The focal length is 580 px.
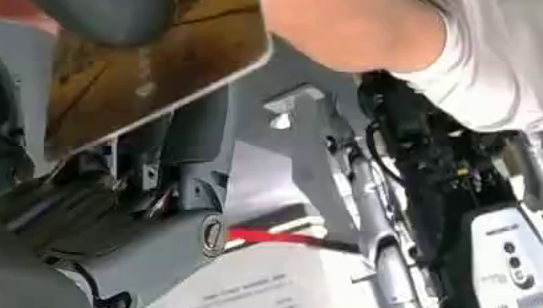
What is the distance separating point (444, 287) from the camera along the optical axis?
1804mm

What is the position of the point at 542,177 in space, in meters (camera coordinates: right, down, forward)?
(0.826, 0.066, 1.964)

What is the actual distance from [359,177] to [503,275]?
459 millimetres

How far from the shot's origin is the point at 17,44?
1360 mm

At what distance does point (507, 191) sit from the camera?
1.869 metres

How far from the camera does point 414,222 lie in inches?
73.97

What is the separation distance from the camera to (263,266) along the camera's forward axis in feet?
23.980

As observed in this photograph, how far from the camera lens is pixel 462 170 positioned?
1861mm

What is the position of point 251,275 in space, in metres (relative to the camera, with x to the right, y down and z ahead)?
(-0.282, 1.501, 7.344)

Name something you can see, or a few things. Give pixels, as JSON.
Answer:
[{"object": "brown picture-printed card", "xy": [166, 39]}]

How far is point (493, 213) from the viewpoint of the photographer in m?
1.765

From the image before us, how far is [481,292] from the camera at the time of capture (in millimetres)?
1712

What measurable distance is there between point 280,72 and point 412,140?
1.351m

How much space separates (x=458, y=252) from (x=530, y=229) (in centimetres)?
20.7
